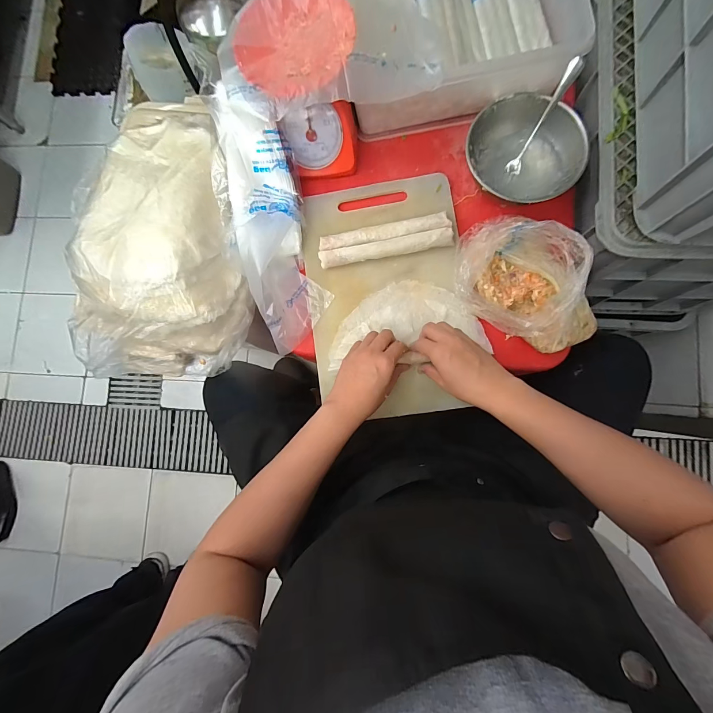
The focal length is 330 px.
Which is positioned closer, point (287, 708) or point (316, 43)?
point (287, 708)

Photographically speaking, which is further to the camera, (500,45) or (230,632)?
(500,45)

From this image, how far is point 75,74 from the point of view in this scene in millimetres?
1343

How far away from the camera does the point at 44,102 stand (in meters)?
1.340

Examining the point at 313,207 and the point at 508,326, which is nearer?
the point at 508,326

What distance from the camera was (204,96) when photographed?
495mm

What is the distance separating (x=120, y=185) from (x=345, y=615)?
64.4 centimetres

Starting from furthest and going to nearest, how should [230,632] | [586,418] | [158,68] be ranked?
1. [158,68]
2. [586,418]
3. [230,632]

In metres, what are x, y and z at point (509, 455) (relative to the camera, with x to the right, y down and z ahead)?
(0.263, 0.170, 0.568)

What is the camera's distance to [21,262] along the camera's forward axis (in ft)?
4.257

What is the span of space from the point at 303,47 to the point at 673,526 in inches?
27.84

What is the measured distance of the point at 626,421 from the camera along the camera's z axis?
1.832ft

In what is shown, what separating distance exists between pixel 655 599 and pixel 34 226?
196.3 centimetres

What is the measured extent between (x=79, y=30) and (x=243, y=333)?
5.770 ft

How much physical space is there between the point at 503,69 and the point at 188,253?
1.963 feet

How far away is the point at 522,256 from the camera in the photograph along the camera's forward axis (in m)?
0.496

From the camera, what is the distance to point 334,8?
1.475 ft

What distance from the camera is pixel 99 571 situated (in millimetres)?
1154

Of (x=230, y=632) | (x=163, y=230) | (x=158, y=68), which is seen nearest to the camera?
(x=230, y=632)

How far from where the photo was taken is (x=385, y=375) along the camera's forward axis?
1.459 ft

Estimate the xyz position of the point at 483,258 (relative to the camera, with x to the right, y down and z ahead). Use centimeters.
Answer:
(18.4, -14.2, 47.7)

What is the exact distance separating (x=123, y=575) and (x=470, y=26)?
1.639 meters

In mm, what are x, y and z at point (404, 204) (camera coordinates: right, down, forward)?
(82, -263, 573)
